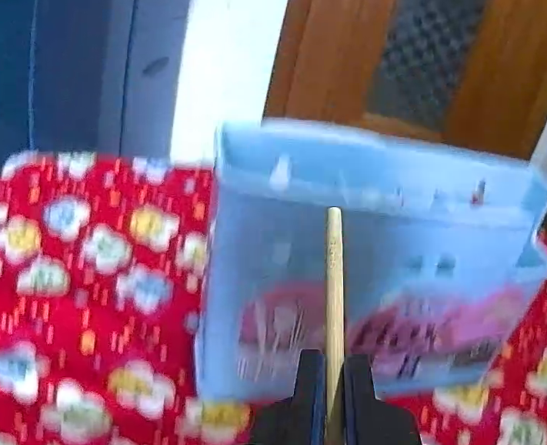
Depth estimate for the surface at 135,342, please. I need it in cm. Looks like 27.8 centimetres.
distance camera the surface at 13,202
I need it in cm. Maybe 36.5 centimetres.
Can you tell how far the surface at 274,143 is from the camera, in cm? Somewhere near 23.3 centimetres.
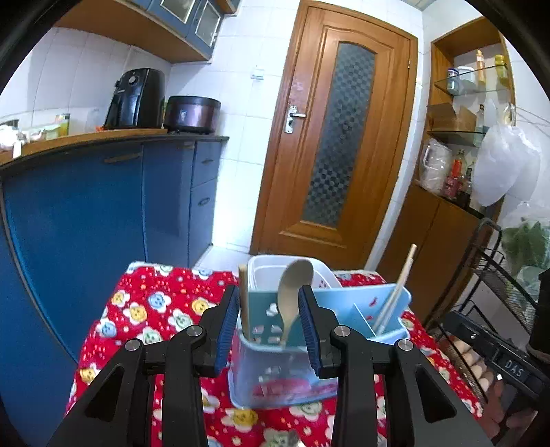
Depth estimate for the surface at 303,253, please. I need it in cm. Looks like 149.4 centimetres.
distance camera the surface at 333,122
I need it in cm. Maybe 112.4 centimetres.
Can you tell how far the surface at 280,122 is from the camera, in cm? Somewhere near 115.0 centimetres.
